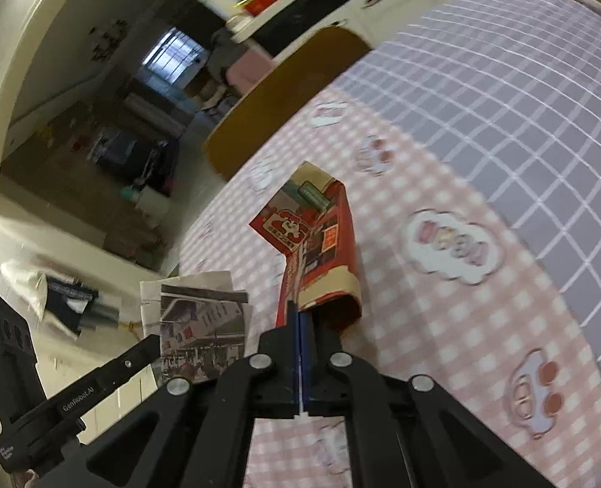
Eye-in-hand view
Distance from camera: which is greater, the surface at (423, 111) or the surface at (164, 55)?
the surface at (164, 55)
Which one is deeper in the image, the surface at (164, 234) or the surface at (445, 385)?
the surface at (164, 234)
What's the camera's distance to the pink-checked tablecloth at (441, 341)? No need to be exact. Spell it out.
eighteen centimetres
